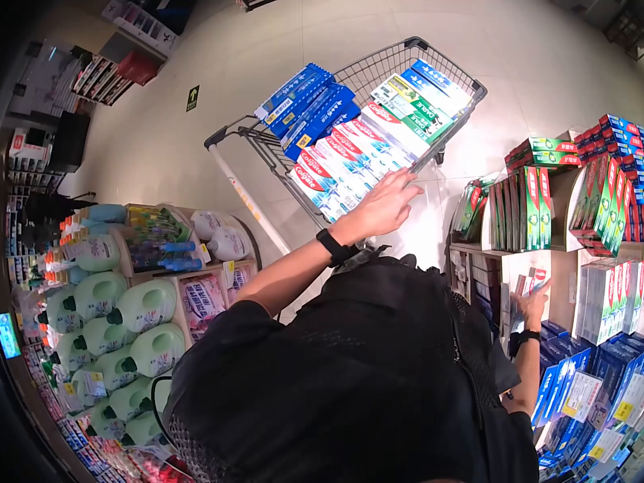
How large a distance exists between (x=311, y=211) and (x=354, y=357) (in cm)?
46.3

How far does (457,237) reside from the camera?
1.243 meters

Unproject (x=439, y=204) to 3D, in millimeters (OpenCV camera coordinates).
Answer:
(720, -227, 1394)

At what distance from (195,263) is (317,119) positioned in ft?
2.852

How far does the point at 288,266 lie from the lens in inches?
15.87

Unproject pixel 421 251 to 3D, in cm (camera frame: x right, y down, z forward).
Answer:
(62.1, 6.2, 146.7)

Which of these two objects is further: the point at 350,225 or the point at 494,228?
the point at 494,228

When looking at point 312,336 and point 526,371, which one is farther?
point 526,371

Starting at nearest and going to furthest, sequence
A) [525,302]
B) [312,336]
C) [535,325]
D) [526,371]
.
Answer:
1. [312,336]
2. [526,371]
3. [535,325]
4. [525,302]

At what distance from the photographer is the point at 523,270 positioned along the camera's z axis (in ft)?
1.901

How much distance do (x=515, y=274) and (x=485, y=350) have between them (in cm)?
49.0

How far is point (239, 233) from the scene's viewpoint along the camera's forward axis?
1.514 m

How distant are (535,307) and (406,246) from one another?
3.500 feet

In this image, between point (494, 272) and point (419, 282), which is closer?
point (419, 282)

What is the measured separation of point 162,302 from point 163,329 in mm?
119

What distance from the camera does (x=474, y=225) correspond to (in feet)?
3.427

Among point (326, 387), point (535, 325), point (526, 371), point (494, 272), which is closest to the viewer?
point (326, 387)

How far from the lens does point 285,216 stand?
1.647 metres

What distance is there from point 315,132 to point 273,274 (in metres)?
0.395

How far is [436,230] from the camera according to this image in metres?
1.407

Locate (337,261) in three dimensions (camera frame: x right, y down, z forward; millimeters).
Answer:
(28, 35, 448)

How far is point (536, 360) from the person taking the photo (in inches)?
14.17

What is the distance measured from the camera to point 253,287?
15.42 inches
